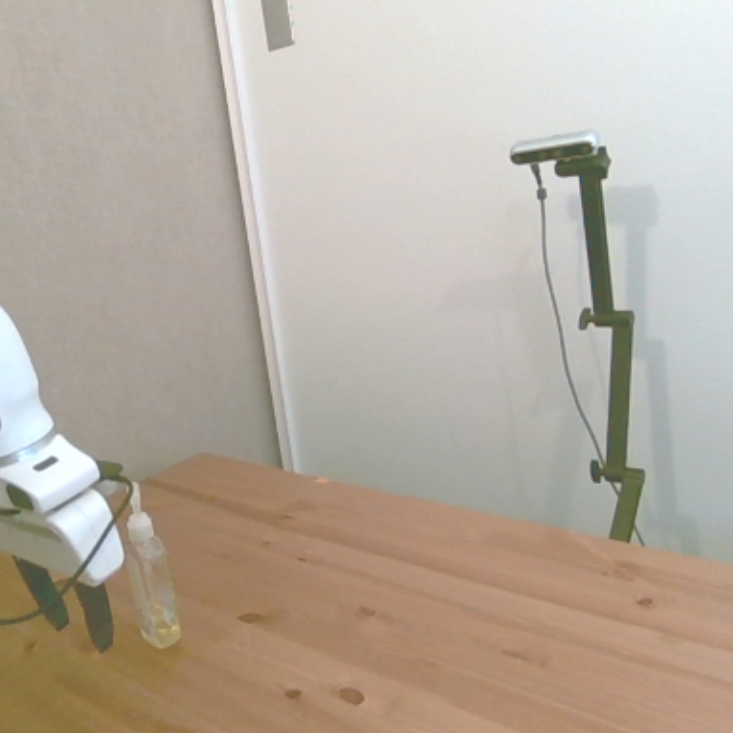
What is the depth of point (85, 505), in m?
0.651
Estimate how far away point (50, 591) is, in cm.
77.3
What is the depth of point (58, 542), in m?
0.663
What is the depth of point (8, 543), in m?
0.736
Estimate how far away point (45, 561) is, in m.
0.697
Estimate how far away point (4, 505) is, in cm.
65.6
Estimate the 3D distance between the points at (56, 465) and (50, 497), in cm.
3.7
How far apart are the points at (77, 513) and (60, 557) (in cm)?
5.8
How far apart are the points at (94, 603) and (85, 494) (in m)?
0.115
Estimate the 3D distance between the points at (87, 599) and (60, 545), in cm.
6.4
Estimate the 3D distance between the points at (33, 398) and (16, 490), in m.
0.082
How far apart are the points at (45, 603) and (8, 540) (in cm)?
8.4
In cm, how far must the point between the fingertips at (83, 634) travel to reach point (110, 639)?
4.8
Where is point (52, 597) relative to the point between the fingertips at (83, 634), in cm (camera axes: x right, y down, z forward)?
-3.6, -3.1, 1.7
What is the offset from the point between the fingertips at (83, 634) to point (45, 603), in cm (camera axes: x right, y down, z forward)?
-4.2, -2.7, 1.1
